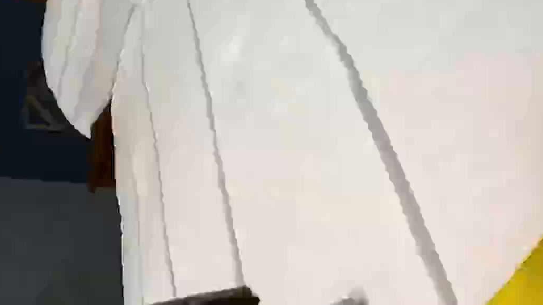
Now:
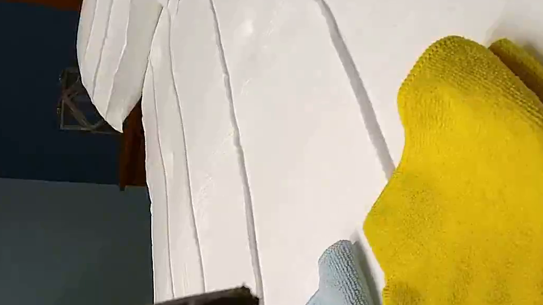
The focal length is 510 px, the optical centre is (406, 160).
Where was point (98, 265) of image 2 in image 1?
[65, 271]
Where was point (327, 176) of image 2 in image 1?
[348, 274]
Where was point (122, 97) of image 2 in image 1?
[90, 102]
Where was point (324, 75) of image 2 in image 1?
[341, 138]
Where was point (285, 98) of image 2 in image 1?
[286, 152]
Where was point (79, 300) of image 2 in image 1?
out of view
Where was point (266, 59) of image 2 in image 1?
[258, 93]
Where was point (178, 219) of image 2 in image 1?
[152, 253]
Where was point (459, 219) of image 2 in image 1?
out of view
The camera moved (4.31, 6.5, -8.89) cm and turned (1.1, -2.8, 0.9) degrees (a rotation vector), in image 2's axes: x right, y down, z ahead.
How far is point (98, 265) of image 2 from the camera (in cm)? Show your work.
In image 1: (65, 271)
Lens distortion: too large to triangulate
Depth ≈ 231.6 cm
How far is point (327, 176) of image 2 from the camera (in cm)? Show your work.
In image 1: (348, 274)
Lens distortion: small
With the camera's turn undone = (348, 274) rotated by (-1.1, 2.8, -0.9) degrees = (375, 285)
Disparity in y = 285 - 176 = 109 px
Pixels from centre = 285 - 160 = 125 px
Depth = (focal length * move down - pixels from centre * move ahead) / disparity = (510 * 6.5 - 125 * (-8.89)) / 109 = (3315 - (-1111.25)) / 109 = 4426.25 / 109 = 40.6 cm
